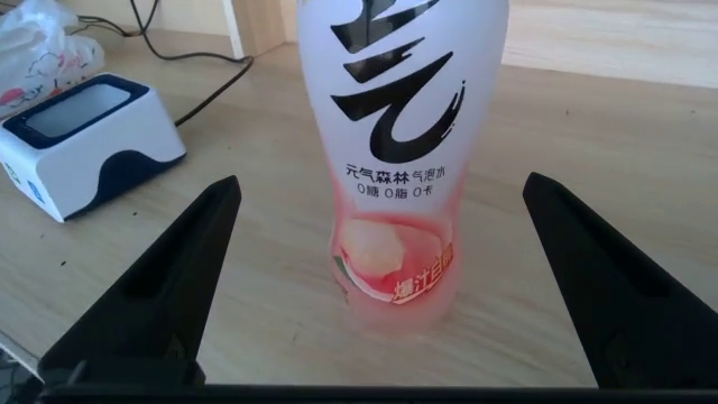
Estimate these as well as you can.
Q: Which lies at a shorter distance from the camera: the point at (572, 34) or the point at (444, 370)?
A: point at (444, 370)
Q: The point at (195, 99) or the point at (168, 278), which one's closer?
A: point at (168, 278)
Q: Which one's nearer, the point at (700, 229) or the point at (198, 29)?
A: point at (700, 229)
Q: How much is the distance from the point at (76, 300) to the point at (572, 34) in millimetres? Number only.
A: 489
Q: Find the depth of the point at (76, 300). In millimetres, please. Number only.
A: 206
